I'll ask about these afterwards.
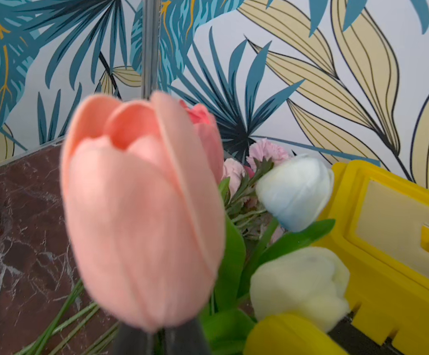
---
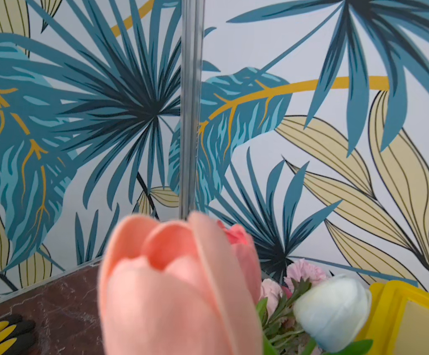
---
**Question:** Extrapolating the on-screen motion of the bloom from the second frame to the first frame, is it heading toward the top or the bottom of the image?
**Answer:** the top

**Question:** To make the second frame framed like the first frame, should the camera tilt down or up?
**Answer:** down

